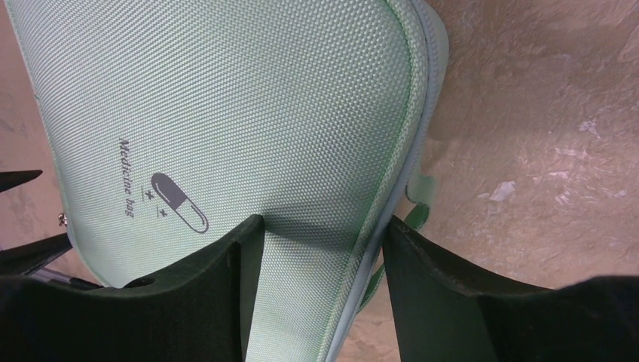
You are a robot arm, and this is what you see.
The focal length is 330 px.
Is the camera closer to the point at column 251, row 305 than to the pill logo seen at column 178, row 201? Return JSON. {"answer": true}
